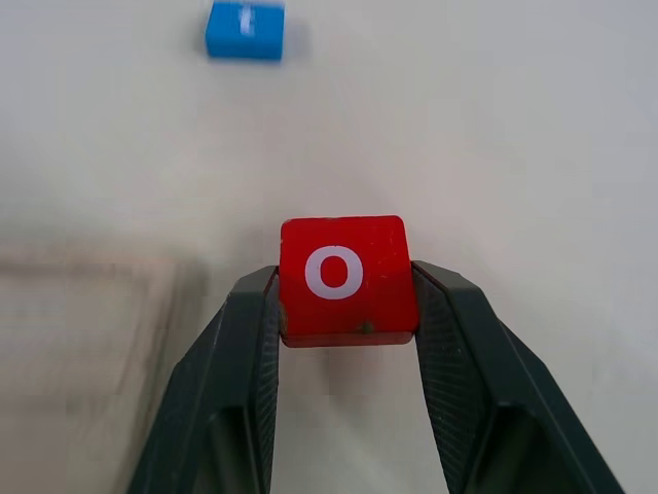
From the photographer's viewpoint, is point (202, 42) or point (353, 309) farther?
point (202, 42)

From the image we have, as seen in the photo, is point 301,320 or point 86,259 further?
point 86,259

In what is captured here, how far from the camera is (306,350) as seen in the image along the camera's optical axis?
0.377ft

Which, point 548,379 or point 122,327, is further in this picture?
point 122,327

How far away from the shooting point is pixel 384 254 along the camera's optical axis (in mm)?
100

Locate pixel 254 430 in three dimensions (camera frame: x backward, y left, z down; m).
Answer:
(-0.060, 0.010, 0.027)

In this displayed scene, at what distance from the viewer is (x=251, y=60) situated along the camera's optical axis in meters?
0.18

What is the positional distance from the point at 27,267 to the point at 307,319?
3.61 inches

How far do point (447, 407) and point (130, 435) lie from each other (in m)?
0.08

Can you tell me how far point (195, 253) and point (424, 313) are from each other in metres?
0.07

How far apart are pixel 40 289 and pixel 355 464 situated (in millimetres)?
102

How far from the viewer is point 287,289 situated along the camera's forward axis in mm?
96

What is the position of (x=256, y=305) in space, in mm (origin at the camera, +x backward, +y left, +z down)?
(-74, 12, 11)

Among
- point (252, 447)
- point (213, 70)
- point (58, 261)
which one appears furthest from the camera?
point (213, 70)

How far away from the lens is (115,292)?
4.70 inches

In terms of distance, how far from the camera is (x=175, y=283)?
12.2 cm

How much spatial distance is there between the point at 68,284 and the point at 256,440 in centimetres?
9.0

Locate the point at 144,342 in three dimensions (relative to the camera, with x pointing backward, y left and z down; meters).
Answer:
(-0.113, 0.050, 0.027)

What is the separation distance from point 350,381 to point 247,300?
0.05 meters

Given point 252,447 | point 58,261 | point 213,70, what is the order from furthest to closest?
1. point 213,70
2. point 58,261
3. point 252,447

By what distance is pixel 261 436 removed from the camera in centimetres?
6.4

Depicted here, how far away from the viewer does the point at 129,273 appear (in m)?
0.12

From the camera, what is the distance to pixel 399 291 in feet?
0.31
